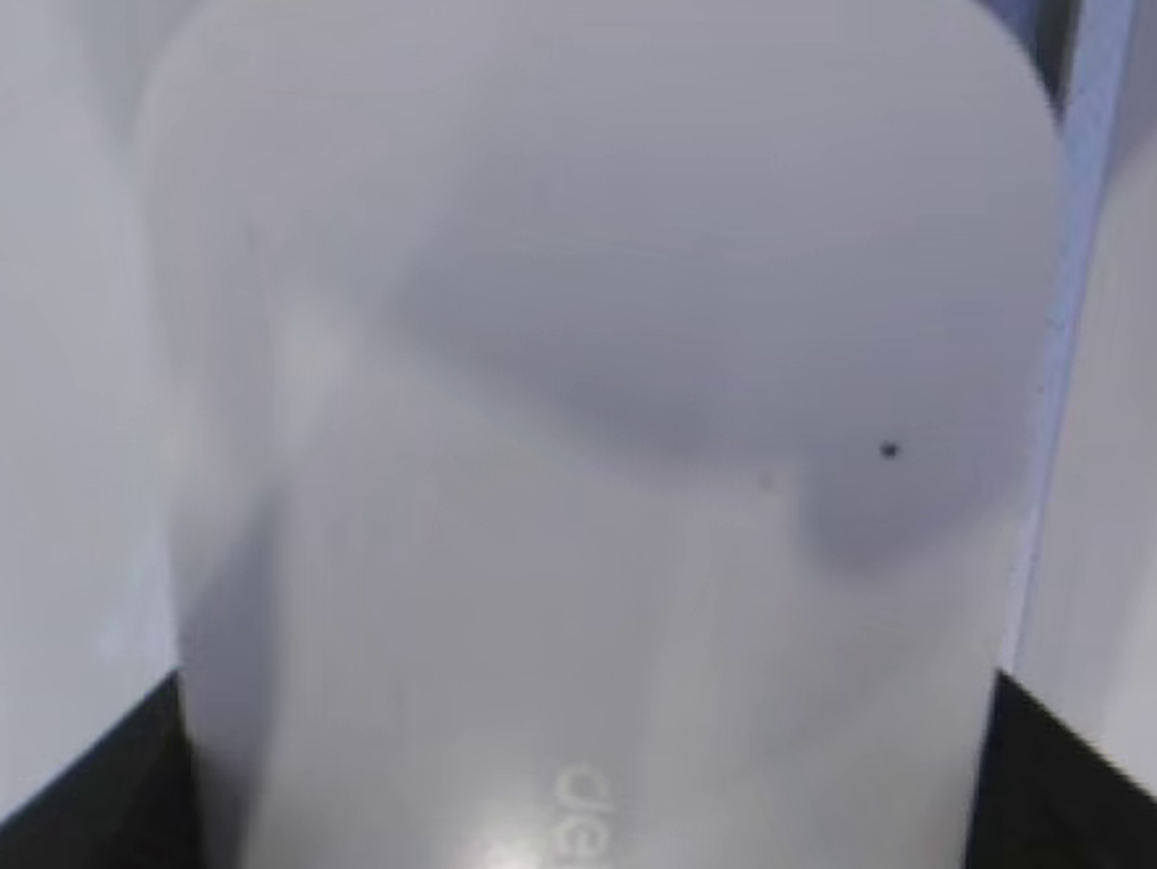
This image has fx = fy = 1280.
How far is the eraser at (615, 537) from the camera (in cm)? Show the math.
True size ≈ 5.9 cm
Endpoints: (174, 537), (1014, 537)
Size in pixels = 1014 - 174 = 840 px
Distance from the camera = focal length × true size / size in pixels = 1280 × 5.9 / 840 = 9.0 cm
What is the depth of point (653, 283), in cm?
8.4
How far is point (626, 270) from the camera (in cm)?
8.3
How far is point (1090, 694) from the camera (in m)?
0.17
